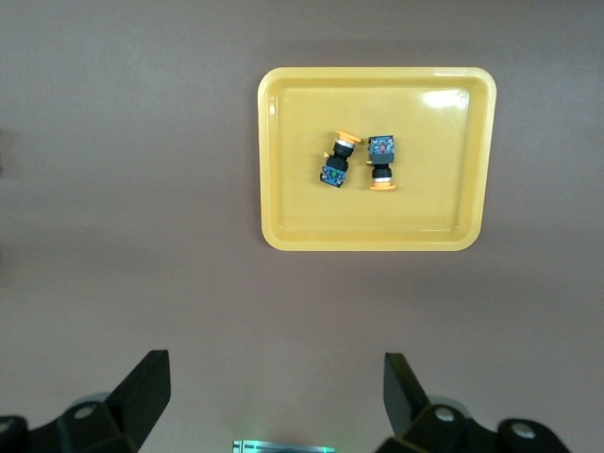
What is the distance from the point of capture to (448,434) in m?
0.096

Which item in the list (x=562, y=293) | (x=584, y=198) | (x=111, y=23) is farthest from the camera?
(x=562, y=293)

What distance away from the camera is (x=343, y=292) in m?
0.608

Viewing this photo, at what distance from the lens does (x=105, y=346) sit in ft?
2.104

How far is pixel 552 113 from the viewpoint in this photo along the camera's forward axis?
534 millimetres

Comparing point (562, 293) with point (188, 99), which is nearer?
point (188, 99)

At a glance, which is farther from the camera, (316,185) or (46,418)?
(46,418)

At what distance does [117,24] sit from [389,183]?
1.480ft

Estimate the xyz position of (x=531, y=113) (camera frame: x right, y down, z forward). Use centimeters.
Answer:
(33.6, -16.9, 53.4)

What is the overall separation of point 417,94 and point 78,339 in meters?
0.694

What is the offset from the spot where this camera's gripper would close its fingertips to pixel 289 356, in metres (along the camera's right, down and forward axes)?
(-0.016, 0.165, 0.475)

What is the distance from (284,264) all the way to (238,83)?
28.6 cm

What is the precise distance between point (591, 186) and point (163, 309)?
716 mm

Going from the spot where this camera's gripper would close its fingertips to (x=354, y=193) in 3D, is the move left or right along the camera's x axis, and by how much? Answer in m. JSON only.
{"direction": "right", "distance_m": 0.089}

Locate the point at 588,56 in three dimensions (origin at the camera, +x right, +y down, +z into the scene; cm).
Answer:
(40.3, -24.4, 51.4)

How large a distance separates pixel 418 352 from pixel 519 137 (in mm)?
384

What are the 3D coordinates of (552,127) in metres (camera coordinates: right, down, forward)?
(0.370, -0.149, 0.539)

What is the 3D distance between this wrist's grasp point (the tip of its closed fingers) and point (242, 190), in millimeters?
432

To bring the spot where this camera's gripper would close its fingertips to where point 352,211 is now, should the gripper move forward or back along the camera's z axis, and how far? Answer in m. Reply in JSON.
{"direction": "forward", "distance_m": 0.414}

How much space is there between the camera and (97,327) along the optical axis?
63.3 centimetres

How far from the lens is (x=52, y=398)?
0.670 metres

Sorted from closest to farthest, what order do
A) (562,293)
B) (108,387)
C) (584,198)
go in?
1. (584,198)
2. (562,293)
3. (108,387)

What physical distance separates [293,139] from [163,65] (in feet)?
0.708

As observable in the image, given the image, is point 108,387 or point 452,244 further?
point 108,387

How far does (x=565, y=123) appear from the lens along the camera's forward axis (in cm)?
53.7

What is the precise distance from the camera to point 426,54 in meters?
0.518

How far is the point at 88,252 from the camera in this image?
599 millimetres
